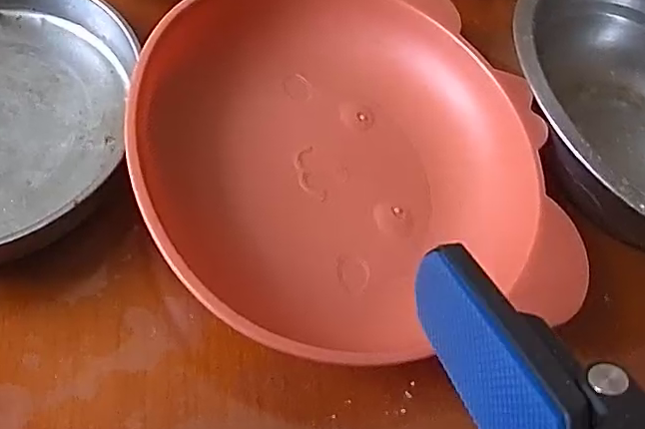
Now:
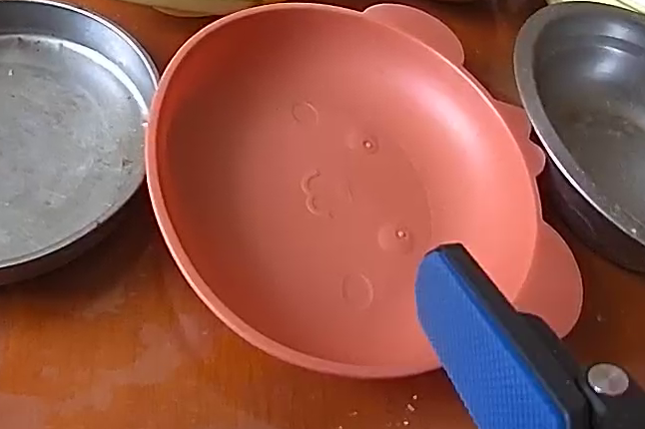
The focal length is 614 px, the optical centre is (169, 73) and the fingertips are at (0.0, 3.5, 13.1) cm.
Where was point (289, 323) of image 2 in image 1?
[280, 309]
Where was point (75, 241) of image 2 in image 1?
[54, 221]
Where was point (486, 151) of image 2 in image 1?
[487, 123]
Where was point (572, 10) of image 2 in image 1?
out of view
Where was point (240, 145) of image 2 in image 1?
[227, 120]
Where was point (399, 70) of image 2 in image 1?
[395, 39]
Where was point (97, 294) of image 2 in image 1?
[80, 277]
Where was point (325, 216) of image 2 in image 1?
[319, 195]
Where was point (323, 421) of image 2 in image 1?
[317, 410]
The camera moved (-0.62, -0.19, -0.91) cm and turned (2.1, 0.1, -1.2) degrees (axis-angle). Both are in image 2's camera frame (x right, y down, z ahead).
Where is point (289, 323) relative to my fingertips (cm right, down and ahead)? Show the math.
Match in image 1: (280, 309)
Lens distortion: too large to triangulate
Depth ≈ 16.9 cm
Right of the camera ≈ 3.6 cm
Down from the camera ≈ 7.4 cm
From the fingertips = (right, down, depth) - fingertips = (3.6, 7.4, 16.9) - (0.0, 3.5, 13.1) = (3.6, 3.9, 3.8) cm
Would the fingertips close on that exact spot? no
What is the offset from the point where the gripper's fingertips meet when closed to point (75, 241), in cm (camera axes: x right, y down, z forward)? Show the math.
Match in image 1: (54, 221)
Lens distortion: small
Without the rotation = (54, 221) rotated by (-2.1, -0.1, 1.2) degrees = (48, 243)
Parallax in x = 48 - 75 = -27 px
Pixels from centre = 48 - 169 = -121 px
Depth = (focal length · move right - pixels from centre · move ahead) / parallax = (614 · (-0.62) - (-121) · (-0.91)) / (-27) = (-380.68 - 110.11) / (-27) = -490.79 / (-27) = 18.2 cm
Right of the camera ≈ -2.9 cm
Down from the camera ≈ 5.2 cm
From the fingertips = (right, down, depth) - fingertips = (-2.9, 5.2, 18.2) - (0.0, 3.5, 13.1) = (-2.9, 1.7, 5.1) cm
Would the fingertips close on that exact spot? no
